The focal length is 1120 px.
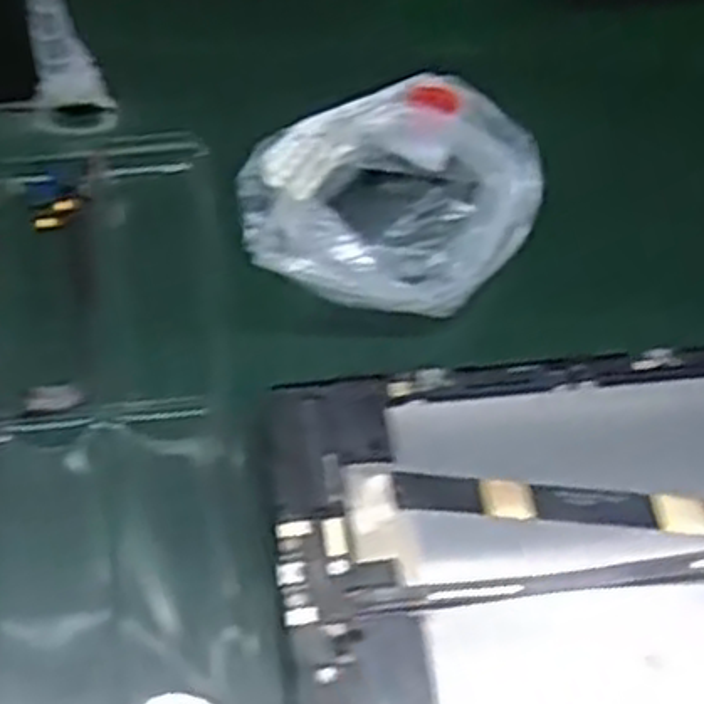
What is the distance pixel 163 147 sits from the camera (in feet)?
1.646

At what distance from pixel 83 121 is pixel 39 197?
49mm

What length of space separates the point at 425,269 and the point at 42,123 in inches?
7.58

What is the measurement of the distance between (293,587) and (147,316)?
13.8 centimetres

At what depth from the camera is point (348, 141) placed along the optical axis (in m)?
0.465

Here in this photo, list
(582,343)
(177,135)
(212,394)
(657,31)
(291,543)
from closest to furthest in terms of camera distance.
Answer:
(291,543) → (212,394) → (177,135) → (657,31) → (582,343)

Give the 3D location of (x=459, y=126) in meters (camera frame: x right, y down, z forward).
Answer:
(0.046, -0.096, 0.480)

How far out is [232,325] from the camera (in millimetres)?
448

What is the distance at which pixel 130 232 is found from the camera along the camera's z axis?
478 mm

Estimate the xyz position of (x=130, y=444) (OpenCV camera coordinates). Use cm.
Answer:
(-8.3, 3.5, 42.2)

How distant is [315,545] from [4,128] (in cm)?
26.0

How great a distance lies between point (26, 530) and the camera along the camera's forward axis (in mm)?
407

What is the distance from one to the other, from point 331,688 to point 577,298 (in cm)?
51.1

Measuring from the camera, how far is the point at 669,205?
757mm

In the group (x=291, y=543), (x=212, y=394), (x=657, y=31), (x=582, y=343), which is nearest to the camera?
(x=291, y=543)

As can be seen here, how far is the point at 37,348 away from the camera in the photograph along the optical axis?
17.62 inches

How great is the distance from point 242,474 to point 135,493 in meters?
0.040

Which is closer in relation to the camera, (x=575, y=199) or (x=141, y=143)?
(x=141, y=143)

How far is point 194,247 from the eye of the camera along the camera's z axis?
1.554ft

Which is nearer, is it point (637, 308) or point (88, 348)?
point (88, 348)

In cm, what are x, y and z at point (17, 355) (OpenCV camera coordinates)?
(-13.3, 0.1, 44.5)

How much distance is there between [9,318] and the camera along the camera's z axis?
0.454 metres
